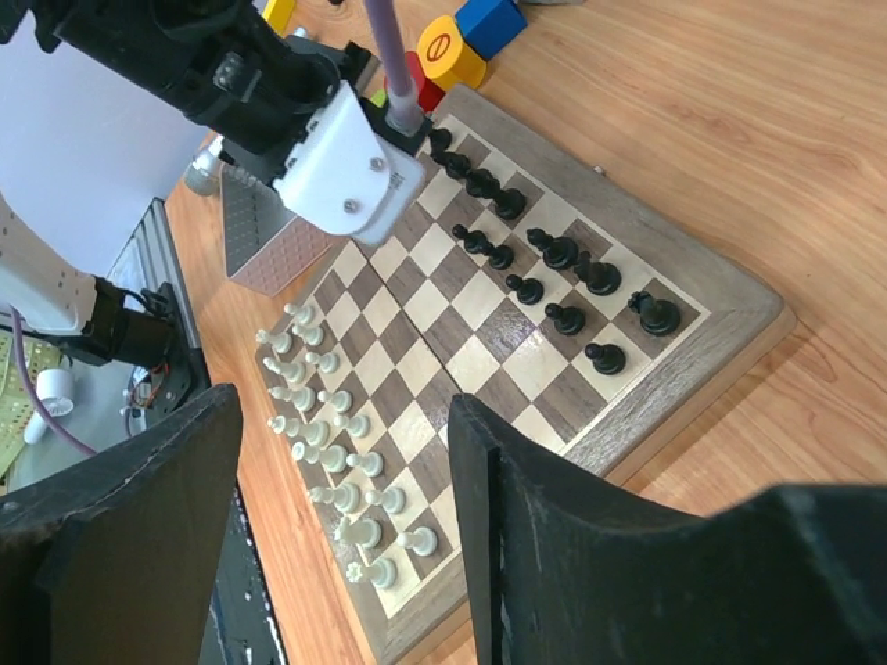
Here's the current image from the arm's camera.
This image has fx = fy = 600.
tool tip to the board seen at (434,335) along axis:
16.2 centimeters
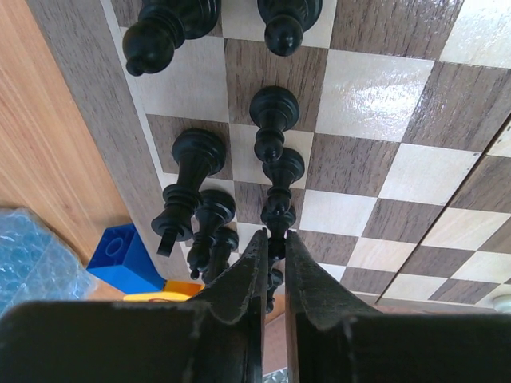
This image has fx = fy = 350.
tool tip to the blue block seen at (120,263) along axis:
1.7 centimeters
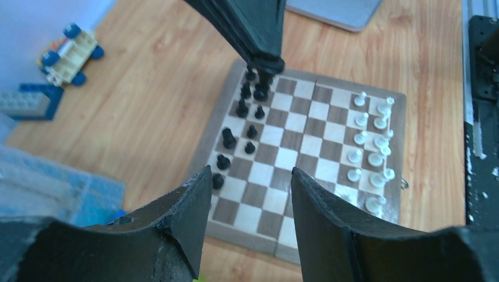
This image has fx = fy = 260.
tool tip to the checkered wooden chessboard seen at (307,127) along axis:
17.7 centimeters
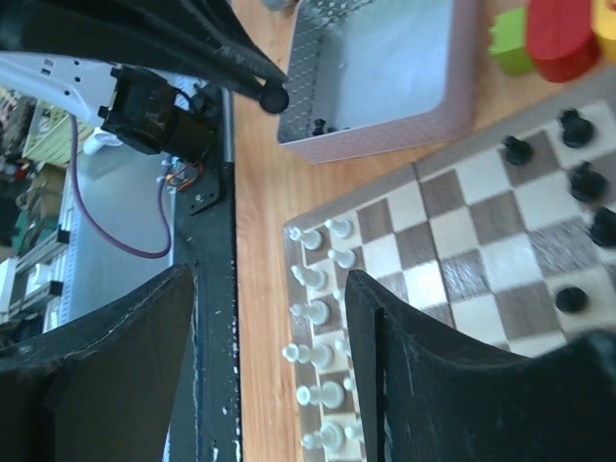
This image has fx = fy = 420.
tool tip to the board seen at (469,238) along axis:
9.2 centimeters
